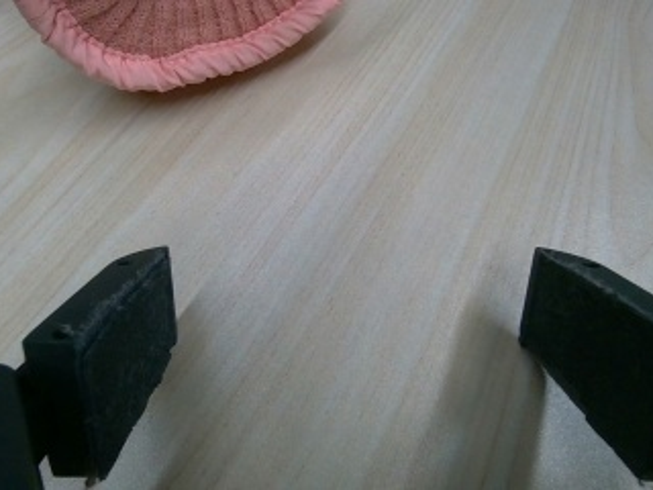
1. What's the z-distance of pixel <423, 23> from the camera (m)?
0.158 m.
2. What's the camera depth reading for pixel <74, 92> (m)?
0.136 m.
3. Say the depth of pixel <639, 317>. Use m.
0.067 m.
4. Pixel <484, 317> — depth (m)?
0.108 m.
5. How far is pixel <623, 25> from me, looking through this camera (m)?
0.161 m.
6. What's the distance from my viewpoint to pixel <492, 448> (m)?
0.094 m.
